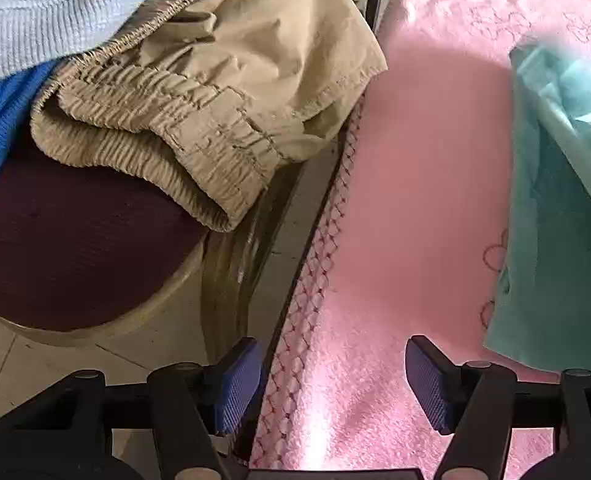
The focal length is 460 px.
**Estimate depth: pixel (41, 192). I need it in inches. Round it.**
I'd estimate 7 inches.

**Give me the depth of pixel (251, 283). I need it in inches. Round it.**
It's 9 inches away.

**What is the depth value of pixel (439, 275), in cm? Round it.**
Close to 23 centimetres.

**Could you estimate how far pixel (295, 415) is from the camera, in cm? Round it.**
I'd say 19 centimetres.

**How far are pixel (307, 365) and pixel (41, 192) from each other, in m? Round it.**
roughly 0.14 metres

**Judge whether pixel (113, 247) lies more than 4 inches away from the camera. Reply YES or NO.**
YES

